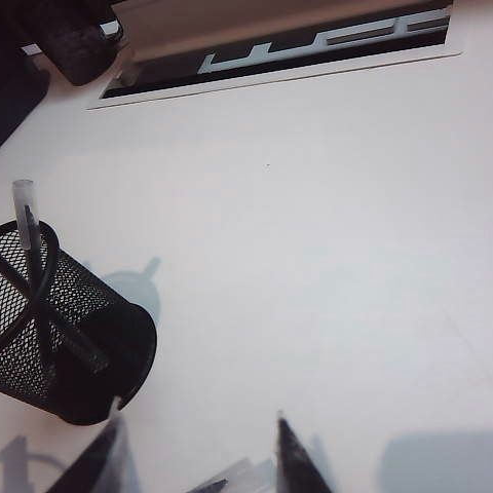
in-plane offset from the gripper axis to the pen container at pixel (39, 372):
Left: 9.9 cm, then down: 10.2 cm
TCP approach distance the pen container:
10.9 cm
